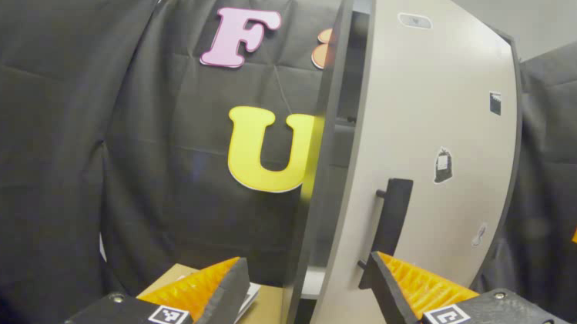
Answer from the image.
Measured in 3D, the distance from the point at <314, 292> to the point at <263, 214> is 46.1 cm.
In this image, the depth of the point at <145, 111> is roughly 79.7 cm.
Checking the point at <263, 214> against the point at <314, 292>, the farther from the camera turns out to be the point at <263, 214>.
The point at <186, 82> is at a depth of 82.7 cm.
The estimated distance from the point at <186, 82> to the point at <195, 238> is 65.3 cm.
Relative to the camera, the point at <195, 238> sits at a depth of 82.3 cm.
